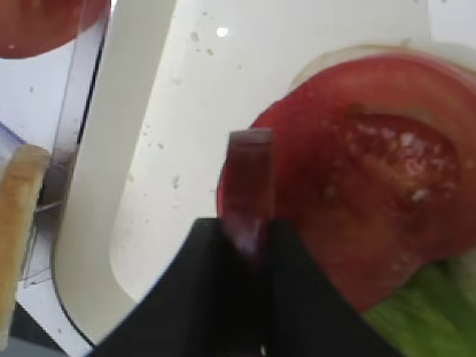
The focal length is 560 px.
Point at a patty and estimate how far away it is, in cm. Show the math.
Pixel: (249, 195)
Endpoints: (245, 130), (245, 257)
Size in the image = 257 − 130 = 127 px
Real size ≈ 2.7 cm
Depth = focal length × real size ÷ size in the image = 560 × 2.7 ÷ 127 = 11.9 cm
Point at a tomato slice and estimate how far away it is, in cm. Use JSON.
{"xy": [414, 184], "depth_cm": 14.8}
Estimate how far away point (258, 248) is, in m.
0.107
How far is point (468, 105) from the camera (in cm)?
13.9
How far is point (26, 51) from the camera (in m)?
0.218
